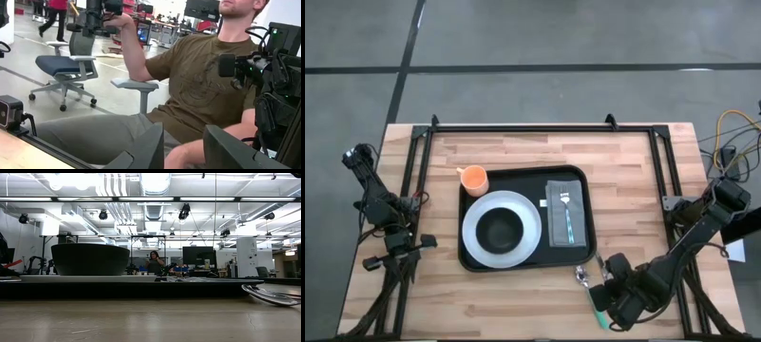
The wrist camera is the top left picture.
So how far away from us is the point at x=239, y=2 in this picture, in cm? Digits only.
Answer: 66.9
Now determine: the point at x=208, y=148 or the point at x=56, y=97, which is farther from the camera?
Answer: point at x=56, y=97
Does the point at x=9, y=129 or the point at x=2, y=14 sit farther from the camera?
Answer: point at x=2, y=14
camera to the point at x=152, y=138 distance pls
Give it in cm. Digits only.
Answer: 8.7
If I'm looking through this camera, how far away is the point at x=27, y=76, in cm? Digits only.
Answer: 287.3
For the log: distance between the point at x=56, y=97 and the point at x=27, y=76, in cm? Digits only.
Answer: 65.8
